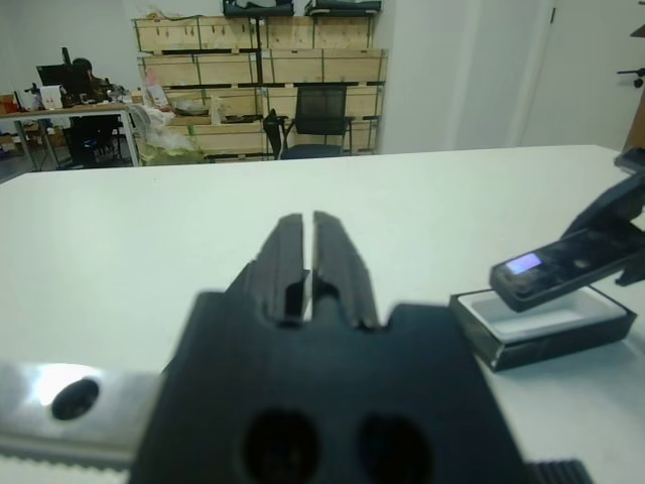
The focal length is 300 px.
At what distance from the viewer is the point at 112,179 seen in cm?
56.7

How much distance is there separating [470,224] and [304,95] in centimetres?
217.2

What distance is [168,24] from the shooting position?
2321 millimetres

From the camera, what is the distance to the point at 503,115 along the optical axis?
230.3cm

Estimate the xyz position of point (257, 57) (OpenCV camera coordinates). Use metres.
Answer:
(-0.380, -1.497, 2.396)

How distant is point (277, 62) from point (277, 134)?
68.7 centimetres

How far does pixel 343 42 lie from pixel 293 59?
461mm

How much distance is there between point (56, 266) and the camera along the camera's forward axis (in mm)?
292

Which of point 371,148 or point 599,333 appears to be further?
point 371,148

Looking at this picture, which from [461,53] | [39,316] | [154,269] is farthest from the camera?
[461,53]

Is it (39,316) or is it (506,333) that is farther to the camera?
(39,316)

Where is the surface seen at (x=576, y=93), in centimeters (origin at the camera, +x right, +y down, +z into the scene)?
(170.7, -94.3, 181.4)

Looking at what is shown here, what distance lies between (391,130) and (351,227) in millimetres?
2362

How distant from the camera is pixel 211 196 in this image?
47.1cm

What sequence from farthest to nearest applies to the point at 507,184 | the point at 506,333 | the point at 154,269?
the point at 507,184
the point at 154,269
the point at 506,333

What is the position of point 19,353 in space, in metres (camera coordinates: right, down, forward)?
(-0.191, 0.074, 0.194)

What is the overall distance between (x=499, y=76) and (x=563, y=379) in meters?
2.740

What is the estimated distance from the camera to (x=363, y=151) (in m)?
2.642

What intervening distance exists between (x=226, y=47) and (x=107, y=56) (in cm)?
165.0

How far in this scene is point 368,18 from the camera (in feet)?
7.852

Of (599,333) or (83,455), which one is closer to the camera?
(83,455)

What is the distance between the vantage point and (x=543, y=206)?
40.4 centimetres

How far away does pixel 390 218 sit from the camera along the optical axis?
37.7 centimetres
